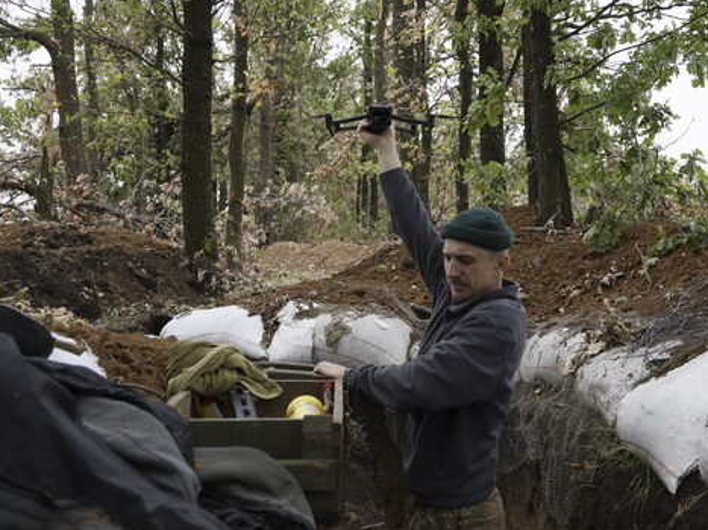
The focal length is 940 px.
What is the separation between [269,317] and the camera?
674cm

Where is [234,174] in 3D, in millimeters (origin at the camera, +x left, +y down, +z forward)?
(1685, -1274, 13489)

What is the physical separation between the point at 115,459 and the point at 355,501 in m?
3.01

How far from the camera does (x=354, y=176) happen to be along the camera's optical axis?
30.7 meters

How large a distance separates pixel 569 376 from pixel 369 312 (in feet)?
5.47

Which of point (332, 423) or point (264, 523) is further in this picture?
point (332, 423)

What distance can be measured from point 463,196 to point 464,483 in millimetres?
10547

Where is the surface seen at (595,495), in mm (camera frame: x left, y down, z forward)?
(-1186, 1139, 4579)

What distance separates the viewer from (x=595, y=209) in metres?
8.52

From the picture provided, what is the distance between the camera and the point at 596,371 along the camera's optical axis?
4.86 meters

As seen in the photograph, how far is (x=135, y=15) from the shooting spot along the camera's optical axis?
12.4 meters

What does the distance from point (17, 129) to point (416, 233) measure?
1576 cm

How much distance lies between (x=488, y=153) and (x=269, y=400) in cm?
855

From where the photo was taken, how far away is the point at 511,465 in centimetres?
537

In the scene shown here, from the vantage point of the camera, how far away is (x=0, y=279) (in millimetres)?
9370

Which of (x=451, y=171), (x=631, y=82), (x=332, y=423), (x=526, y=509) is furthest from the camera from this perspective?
(x=451, y=171)

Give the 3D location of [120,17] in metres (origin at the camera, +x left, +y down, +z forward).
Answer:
(4.34, -4.63, 17.98)

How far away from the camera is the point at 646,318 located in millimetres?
5340

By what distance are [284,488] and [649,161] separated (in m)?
5.56

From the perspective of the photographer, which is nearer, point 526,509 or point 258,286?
point 526,509

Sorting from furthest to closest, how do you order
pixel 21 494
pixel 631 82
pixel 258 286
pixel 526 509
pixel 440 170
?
pixel 440 170 → pixel 258 286 → pixel 631 82 → pixel 526 509 → pixel 21 494

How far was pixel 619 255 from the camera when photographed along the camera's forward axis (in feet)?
24.2

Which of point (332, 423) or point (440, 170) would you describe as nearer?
point (332, 423)
